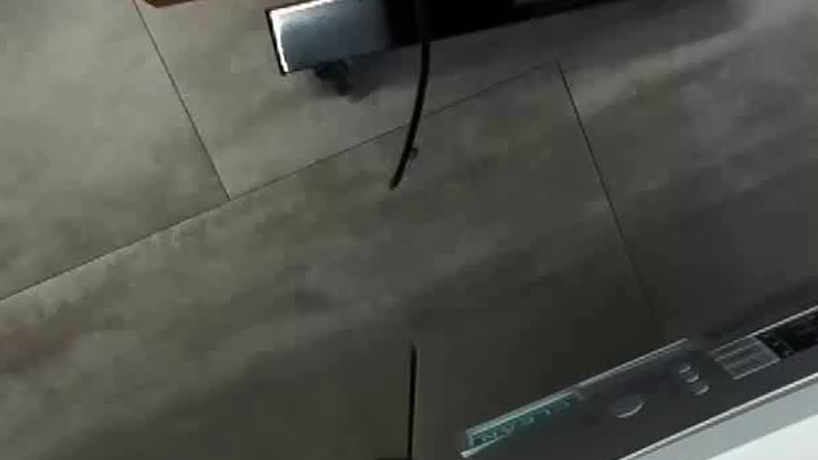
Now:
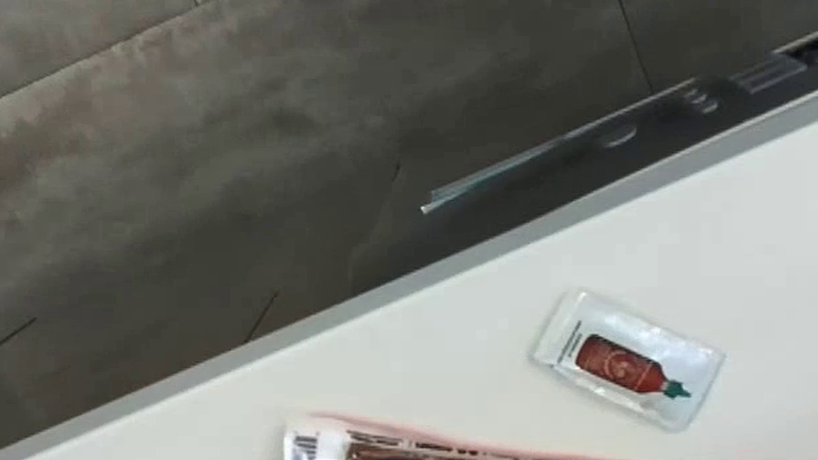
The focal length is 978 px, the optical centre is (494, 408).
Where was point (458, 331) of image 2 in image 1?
out of view
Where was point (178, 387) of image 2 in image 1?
out of view
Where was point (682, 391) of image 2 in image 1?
out of view
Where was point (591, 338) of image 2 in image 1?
out of view
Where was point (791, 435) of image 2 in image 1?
out of view
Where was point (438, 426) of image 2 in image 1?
out of view
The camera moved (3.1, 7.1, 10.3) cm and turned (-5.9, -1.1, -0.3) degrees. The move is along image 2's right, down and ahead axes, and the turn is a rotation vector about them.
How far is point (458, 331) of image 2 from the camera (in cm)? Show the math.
In image 1: out of view, so can't triangulate
Depth ≈ 40.2 cm
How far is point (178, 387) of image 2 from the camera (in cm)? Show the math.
In image 1: out of view, so can't triangulate
Depth ≈ 40.8 cm
